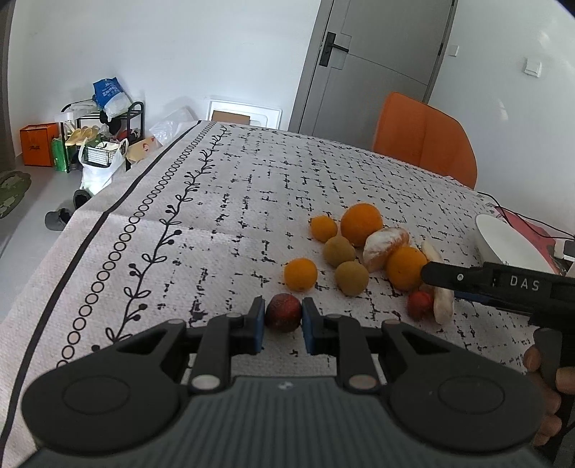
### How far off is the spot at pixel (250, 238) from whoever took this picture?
About 227 millimeters from the camera.

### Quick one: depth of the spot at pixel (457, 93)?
Looks like 1175 millimeters.

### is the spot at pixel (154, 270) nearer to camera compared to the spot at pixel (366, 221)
Yep.

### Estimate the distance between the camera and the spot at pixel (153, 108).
Its depth is about 1485 millimeters.

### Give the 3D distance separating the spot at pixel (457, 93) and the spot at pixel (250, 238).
Roughly 1670 millimeters in a straight line.

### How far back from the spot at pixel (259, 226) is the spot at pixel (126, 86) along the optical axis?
It's 1111 millimeters farther away.

